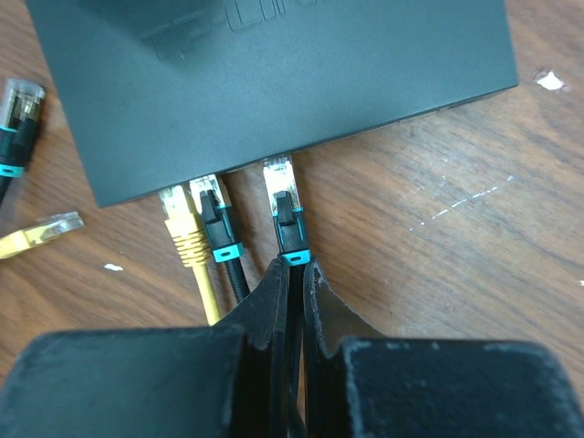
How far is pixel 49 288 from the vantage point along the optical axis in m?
0.184

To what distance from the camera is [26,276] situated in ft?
0.606

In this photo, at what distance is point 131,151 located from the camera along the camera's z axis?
134 millimetres

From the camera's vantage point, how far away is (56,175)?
0.172 metres

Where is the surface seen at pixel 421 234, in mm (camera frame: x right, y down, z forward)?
(51, 4, 150)

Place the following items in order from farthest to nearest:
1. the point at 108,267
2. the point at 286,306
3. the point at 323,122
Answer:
the point at 108,267, the point at 323,122, the point at 286,306

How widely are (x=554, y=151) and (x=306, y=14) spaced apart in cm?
10.7

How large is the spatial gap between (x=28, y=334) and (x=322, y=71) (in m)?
0.202

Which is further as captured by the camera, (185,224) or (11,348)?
(11,348)

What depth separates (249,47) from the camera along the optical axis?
0.400ft

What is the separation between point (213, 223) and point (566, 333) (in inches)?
6.02

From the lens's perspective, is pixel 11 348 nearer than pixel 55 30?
No

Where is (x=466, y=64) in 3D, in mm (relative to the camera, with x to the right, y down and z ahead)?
(53, -51, 113)

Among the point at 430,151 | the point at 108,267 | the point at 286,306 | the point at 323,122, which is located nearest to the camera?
the point at 286,306

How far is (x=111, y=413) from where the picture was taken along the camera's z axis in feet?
0.098

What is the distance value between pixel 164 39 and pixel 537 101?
0.458ft

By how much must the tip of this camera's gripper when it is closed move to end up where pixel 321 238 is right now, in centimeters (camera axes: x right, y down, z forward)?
(1.1, -1.2, 0.8)

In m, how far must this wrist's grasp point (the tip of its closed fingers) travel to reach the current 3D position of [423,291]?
0.056

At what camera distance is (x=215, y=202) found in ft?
0.471

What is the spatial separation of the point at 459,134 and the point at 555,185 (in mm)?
42

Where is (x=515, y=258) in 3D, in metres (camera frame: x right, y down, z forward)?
(0.089, 0.014, 0.146)

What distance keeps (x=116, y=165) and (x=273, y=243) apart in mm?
70

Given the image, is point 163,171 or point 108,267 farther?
point 108,267

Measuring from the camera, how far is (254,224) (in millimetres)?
161

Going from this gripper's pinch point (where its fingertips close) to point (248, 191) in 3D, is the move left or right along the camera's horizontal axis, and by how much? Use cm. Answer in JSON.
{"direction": "left", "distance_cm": 2.1}

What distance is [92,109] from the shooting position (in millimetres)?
134

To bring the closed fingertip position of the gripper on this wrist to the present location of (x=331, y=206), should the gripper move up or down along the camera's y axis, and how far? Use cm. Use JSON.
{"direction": "up", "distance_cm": 2.6}
